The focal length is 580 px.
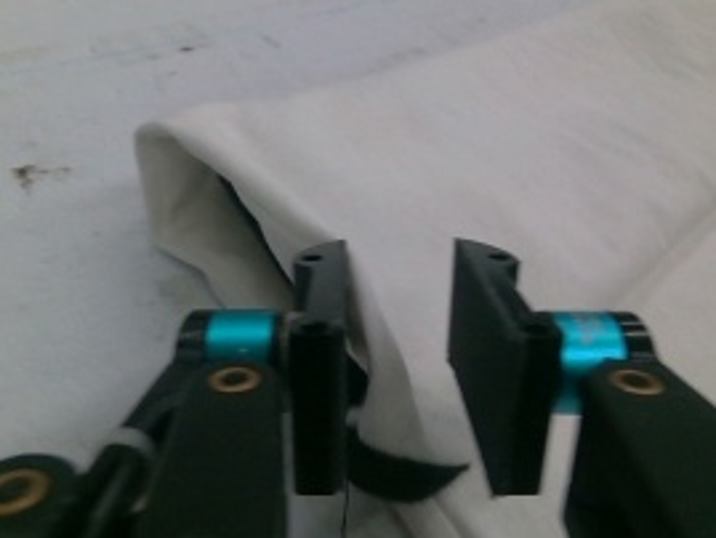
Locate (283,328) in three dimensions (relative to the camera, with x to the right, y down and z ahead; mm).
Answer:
(-10, 8, 80)

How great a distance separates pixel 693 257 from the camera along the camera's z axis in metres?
0.204

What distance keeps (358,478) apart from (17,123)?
13.0 centimetres

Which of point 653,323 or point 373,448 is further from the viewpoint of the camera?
point 653,323

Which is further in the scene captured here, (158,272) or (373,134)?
(373,134)

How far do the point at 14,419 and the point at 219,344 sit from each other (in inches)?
2.28

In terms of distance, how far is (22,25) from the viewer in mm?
180

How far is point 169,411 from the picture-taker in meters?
0.070

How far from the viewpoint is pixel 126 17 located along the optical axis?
0.650 ft

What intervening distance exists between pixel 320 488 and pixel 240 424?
0.078 feet

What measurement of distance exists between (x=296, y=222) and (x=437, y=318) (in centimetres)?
4.6

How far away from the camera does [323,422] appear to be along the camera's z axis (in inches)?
3.04

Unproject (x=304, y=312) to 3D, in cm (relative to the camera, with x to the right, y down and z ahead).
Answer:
(-0.7, 0.6, 7.9)

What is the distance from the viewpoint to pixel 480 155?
0.198 meters

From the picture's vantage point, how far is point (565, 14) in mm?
289

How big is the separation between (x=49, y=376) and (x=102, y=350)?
11 mm

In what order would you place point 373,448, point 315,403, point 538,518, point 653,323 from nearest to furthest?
point 315,403, point 373,448, point 538,518, point 653,323

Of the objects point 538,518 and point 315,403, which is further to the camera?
point 538,518

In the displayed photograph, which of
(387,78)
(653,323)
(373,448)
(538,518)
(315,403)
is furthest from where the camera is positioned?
(387,78)

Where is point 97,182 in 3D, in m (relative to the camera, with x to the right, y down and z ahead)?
(-0.068, -0.022, 0.150)

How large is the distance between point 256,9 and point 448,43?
0.269ft

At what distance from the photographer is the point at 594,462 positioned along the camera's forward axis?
0.070m

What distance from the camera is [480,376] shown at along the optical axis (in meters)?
0.092
